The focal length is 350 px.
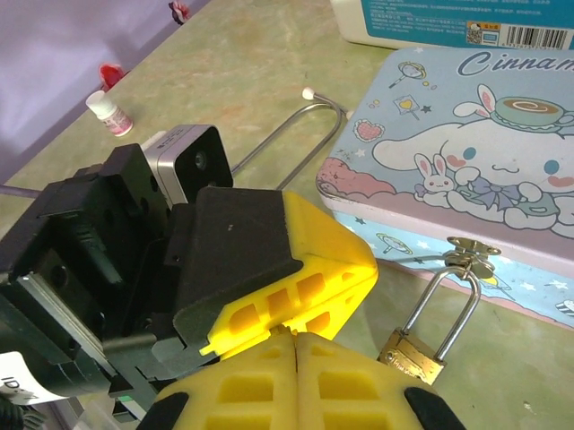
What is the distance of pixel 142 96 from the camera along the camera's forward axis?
0.480 metres

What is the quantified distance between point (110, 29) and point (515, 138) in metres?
0.622

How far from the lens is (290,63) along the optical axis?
1.332 ft

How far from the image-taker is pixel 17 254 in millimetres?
81

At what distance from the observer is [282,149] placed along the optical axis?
1.080ft

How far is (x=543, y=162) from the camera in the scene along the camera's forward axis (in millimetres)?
160

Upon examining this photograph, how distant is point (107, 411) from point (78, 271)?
0.186 metres

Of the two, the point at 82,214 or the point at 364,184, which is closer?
the point at 82,214

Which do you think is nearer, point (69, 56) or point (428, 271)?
point (428, 271)

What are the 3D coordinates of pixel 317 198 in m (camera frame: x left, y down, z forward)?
(-0.022, -0.014, 0.285)

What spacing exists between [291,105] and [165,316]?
0.303 meters

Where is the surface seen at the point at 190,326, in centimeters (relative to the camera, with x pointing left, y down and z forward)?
(2.7, 3.0, 9.4)

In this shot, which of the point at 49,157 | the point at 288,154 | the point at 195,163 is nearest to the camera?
the point at 195,163

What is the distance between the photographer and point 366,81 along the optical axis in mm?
345

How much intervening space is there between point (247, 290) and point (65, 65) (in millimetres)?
608

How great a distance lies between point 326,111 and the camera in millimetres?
339

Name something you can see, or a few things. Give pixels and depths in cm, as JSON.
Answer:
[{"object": "padlock", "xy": [413, 356], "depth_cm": 18.2}]

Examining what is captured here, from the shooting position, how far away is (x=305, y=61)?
0.398 metres
